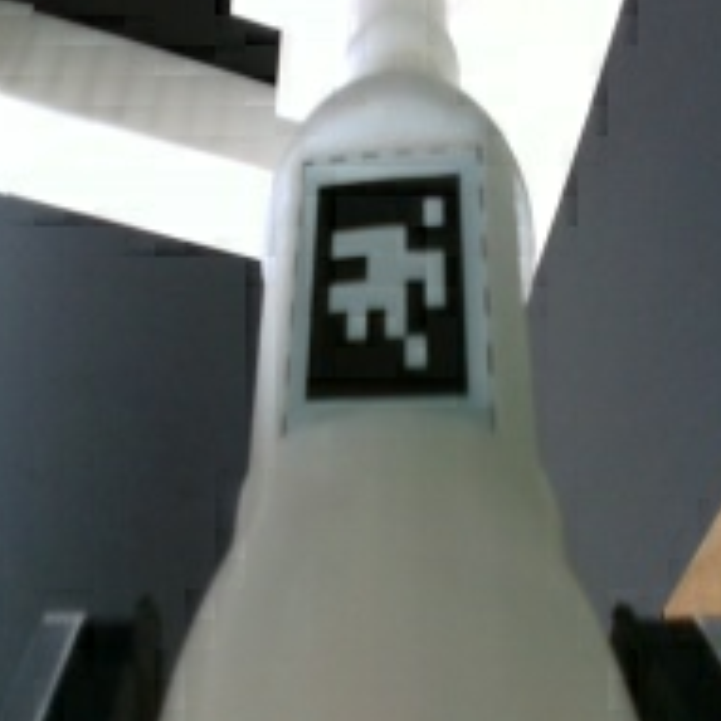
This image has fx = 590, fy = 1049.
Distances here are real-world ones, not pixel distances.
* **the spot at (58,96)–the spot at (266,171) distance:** 6.2 cm
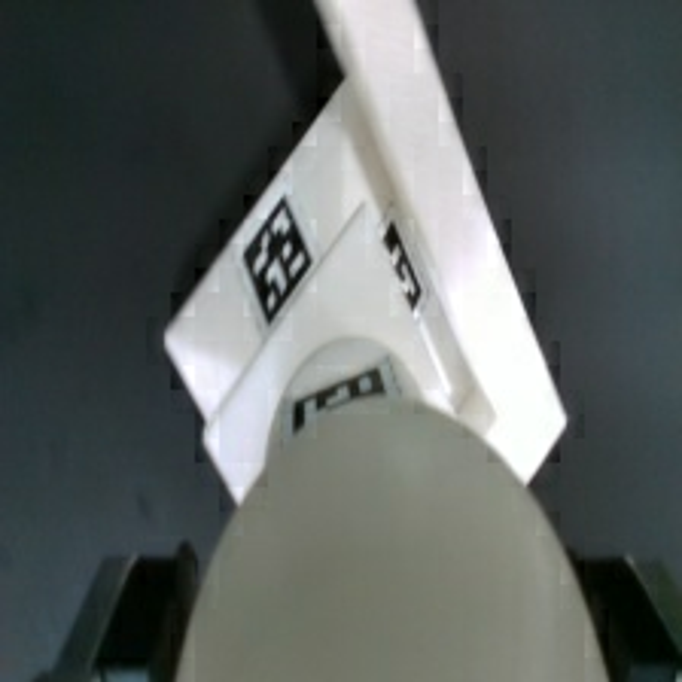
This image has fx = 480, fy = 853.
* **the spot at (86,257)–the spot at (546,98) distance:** 17.9 cm
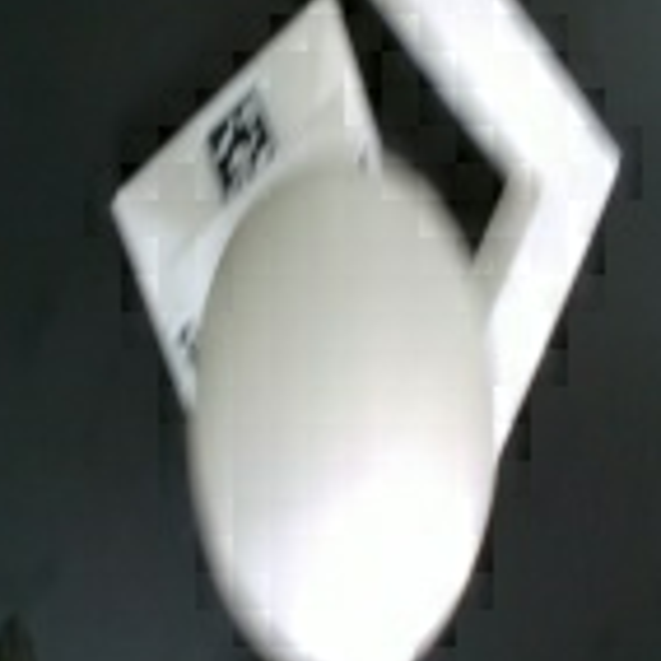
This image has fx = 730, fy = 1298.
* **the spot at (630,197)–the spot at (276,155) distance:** 14.0 cm
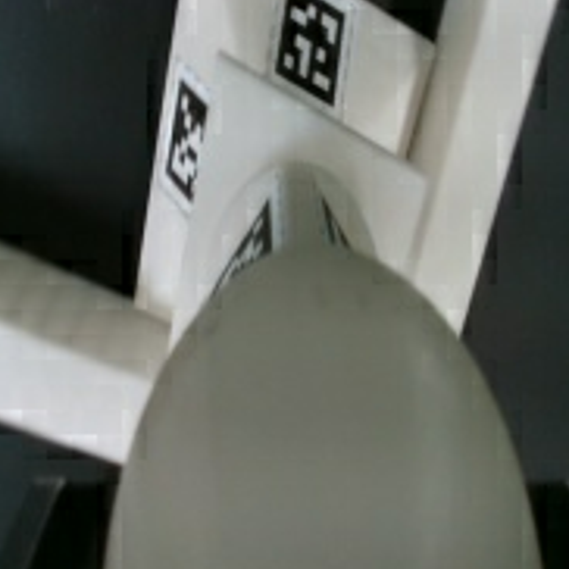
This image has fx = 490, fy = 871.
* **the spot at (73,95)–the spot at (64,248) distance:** 3.3 cm
